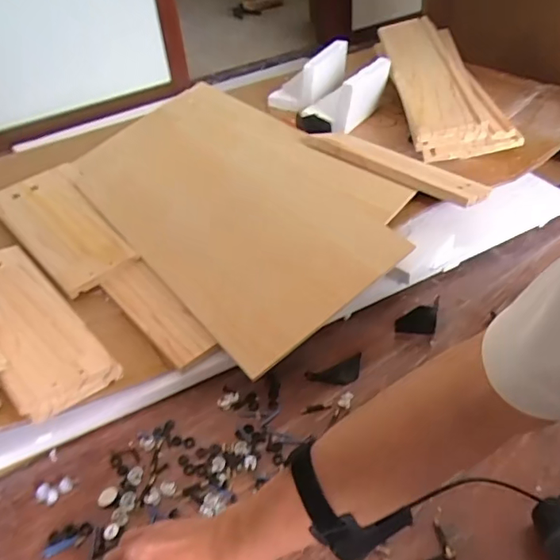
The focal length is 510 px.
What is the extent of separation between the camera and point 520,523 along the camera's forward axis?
1.646 feet

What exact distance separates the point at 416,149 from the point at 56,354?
64.7 centimetres

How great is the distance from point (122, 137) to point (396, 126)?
53.2 cm

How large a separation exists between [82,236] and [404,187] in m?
0.488

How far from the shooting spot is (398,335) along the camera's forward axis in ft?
2.327

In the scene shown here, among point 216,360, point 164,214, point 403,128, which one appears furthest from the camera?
point 403,128

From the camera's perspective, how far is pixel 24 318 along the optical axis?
631 mm

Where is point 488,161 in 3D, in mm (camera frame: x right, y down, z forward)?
(357, -203, 874)

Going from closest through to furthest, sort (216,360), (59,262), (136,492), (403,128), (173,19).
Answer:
(136,492) → (216,360) → (59,262) → (403,128) → (173,19)

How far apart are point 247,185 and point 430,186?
285 millimetres

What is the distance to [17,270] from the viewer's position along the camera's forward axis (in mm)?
707

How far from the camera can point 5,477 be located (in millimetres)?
581

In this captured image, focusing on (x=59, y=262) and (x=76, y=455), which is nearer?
(x=76, y=455)

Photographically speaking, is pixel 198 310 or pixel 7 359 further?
pixel 198 310

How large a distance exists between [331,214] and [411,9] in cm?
140.3

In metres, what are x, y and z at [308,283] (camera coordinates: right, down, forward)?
(0.039, 0.005, 0.699)

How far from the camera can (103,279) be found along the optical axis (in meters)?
0.722

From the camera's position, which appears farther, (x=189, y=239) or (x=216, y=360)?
(x=189, y=239)

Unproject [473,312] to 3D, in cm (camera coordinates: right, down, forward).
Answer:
(27.8, 4.6, 73.2)

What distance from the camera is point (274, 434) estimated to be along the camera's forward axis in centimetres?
60.2

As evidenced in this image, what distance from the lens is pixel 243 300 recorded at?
687mm

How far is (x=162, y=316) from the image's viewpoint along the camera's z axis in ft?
2.250

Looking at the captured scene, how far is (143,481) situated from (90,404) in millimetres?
118
